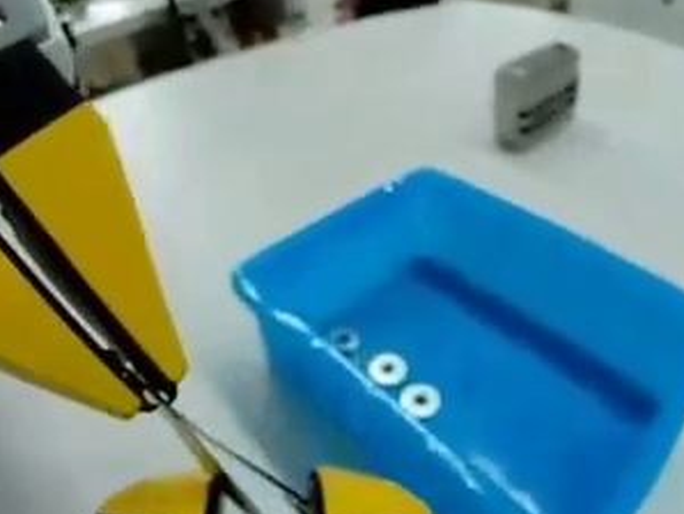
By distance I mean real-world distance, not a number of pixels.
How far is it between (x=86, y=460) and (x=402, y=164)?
29.3cm

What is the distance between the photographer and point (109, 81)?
2.529m

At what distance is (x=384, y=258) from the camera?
9.79 inches

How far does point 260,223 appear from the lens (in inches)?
12.46

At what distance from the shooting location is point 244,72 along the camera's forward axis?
2.064ft

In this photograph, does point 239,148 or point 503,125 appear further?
point 239,148

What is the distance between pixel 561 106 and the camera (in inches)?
15.10

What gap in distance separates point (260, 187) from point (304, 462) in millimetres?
227

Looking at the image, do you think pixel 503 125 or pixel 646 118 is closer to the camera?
pixel 503 125

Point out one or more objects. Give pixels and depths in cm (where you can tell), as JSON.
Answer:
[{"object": "blue container", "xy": [600, 439], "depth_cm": 17.0}, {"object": "tweezers", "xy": [210, 448]}]

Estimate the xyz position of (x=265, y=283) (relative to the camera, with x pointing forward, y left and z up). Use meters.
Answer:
(0.201, 0.032, -0.011)

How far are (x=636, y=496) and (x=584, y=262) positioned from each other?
0.356ft

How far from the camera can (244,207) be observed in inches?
13.17

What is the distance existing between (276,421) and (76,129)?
0.156m

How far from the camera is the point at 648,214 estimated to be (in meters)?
0.290

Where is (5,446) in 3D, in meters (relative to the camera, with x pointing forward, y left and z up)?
(0.179, 0.156, -0.095)

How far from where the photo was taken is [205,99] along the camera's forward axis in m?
0.544

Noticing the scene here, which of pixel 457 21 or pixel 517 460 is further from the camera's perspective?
pixel 457 21
